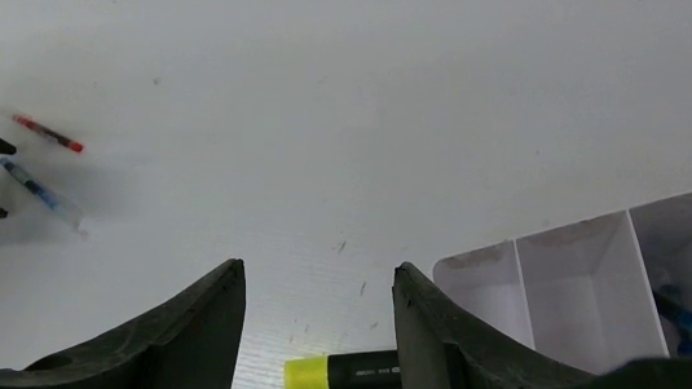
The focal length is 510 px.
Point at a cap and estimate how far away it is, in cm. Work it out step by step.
Position in the image: (307, 375)
Edges: (285, 379), (328, 376)
Apparent span = √((328 − 285)² + (379 − 376)²) = 43 px
Physical span ≈ 3.1 cm
Depth = focal length × physical span ÷ apparent span = 510 × 3.1 ÷ 43 = 36.8 cm
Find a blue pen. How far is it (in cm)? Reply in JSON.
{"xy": [65, 211], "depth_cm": 49.2}
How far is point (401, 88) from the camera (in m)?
0.43
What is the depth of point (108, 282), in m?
0.45
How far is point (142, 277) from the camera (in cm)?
43.6
